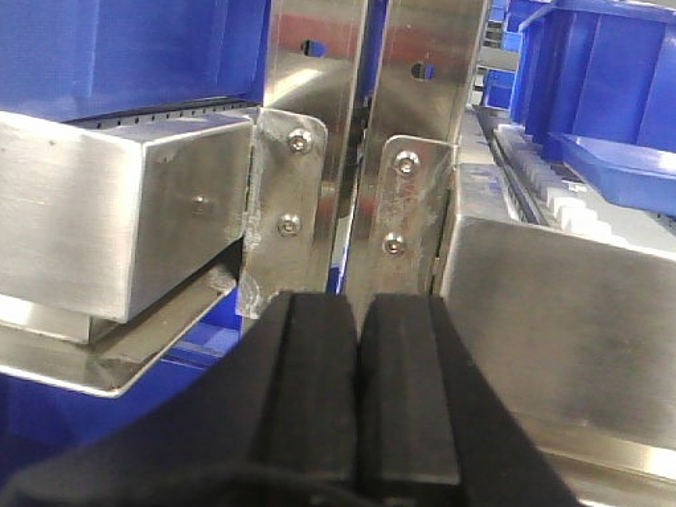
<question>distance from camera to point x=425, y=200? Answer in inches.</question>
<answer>13.2 inches</answer>
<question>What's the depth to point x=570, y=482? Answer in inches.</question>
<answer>9.3 inches</answer>
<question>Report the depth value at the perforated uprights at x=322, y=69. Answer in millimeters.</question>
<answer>316 millimeters</answer>
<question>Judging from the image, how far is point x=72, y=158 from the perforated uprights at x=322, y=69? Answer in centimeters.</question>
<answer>13.4 centimeters</answer>
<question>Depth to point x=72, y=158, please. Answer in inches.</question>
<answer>9.1 inches</answer>
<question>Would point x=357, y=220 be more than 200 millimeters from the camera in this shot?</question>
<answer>Yes</answer>
